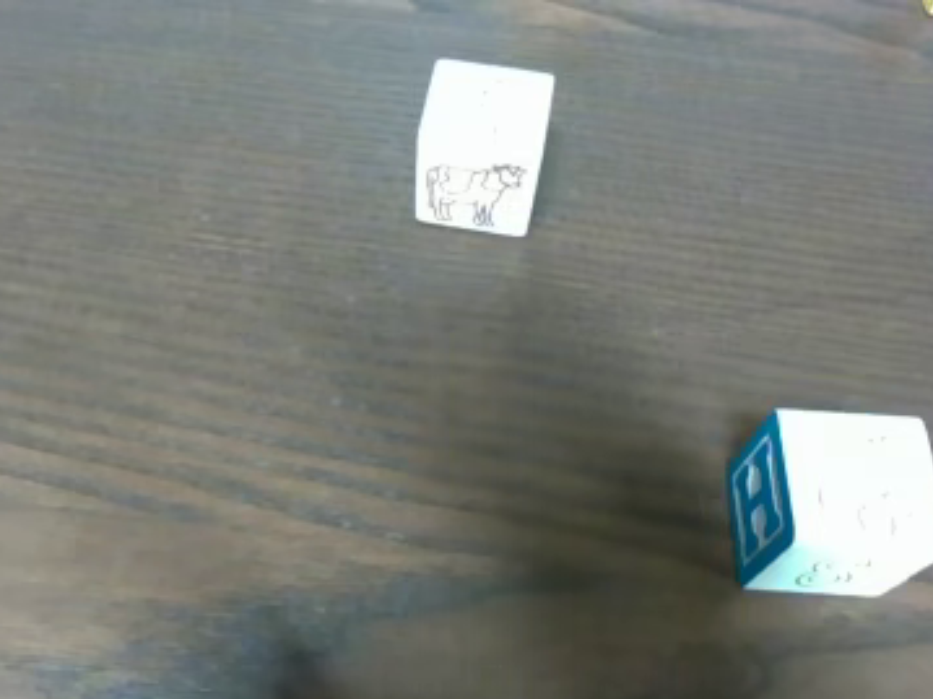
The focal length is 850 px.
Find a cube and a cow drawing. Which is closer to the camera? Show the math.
Cube: at (832, 482), depth ≈ 16.5 cm
Cow drawing: at (456, 185), depth ≈ 21.3 cm
Depths: 16.5 < 21.3
Answer: cube
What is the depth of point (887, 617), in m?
0.19
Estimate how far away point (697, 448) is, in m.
0.20
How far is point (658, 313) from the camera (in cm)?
21.9
